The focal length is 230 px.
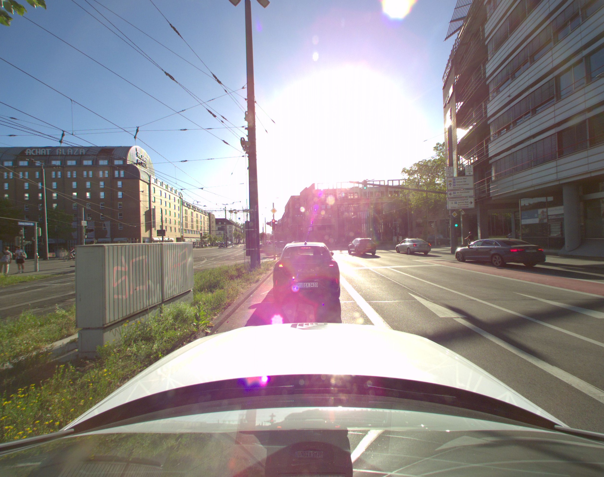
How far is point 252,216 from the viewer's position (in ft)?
35.7

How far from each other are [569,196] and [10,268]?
3508 centimetres

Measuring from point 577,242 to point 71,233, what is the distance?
82.5 m

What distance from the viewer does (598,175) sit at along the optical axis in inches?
458

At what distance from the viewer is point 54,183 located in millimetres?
58724

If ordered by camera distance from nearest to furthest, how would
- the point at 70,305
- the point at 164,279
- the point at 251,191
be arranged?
the point at 164,279 → the point at 70,305 → the point at 251,191

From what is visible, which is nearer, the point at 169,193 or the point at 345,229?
the point at 345,229

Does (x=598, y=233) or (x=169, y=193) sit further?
(x=169, y=193)

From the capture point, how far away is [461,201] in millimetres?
20048

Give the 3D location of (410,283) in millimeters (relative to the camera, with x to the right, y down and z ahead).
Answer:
(3466, 1524, 7540)

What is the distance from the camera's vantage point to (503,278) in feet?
26.1

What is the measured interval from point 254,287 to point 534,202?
22.2 meters

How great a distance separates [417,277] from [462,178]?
16384 millimetres

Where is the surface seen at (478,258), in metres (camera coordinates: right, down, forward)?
(9.45, 1.16, 12.40)

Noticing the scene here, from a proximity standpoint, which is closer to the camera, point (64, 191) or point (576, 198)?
point (576, 198)

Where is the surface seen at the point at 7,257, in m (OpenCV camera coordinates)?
(-19.39, 1.29, 14.66)

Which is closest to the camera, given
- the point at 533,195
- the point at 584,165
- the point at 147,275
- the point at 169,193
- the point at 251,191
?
the point at 147,275

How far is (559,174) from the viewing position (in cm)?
1312

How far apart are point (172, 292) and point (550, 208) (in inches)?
913

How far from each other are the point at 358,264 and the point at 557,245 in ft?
47.5

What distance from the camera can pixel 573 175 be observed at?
40.8 ft

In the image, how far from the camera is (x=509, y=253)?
10558 millimetres

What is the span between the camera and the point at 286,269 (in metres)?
5.64
